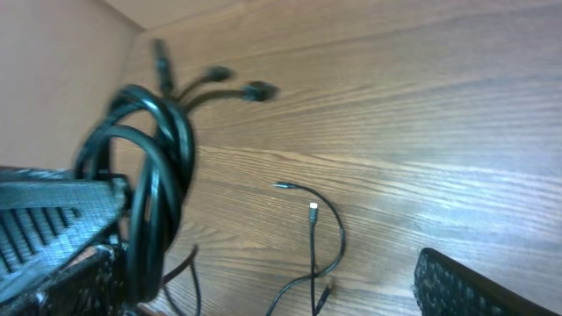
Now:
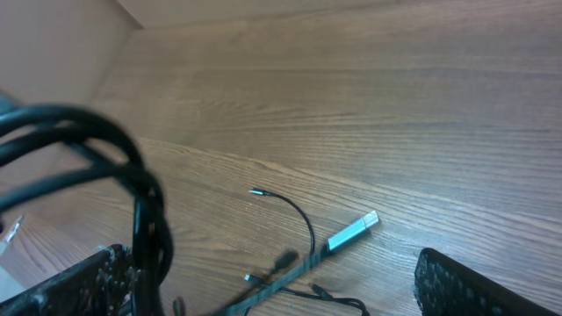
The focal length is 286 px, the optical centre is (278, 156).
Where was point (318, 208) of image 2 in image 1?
[343, 195]
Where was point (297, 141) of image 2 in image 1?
[312, 126]
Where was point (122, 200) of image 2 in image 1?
hidden
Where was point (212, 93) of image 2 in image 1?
[220, 86]
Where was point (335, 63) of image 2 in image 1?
[342, 32]
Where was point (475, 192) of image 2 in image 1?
[523, 158]
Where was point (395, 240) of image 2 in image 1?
[432, 223]
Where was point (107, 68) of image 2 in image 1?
[118, 76]
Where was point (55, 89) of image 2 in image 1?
[74, 107]
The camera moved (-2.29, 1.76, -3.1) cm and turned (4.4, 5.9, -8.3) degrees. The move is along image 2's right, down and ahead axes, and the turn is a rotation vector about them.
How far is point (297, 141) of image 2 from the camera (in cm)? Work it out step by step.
Same point in image 1: (312, 126)
Lens distortion: small
Without the rotation = (312, 126) rotated by (-4.4, -5.9, 8.3) degrees = (285, 151)
Disparity in x = 285 - 297 = -12 px
Pixels from centre = 285 - 278 = 7 px
Depth = (focal length × move right - pixels from centre × move ahead) / disparity = (286 × (-2.29) - 7 × (-3.1)) / (-12) = (-654.94 - (-21.7)) / (-12) = -633.24 / (-12) = 52.8 cm
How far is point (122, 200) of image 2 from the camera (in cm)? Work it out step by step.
Same point in image 1: hidden, so can't triangulate
Estimated depth ≈ 66.1 cm
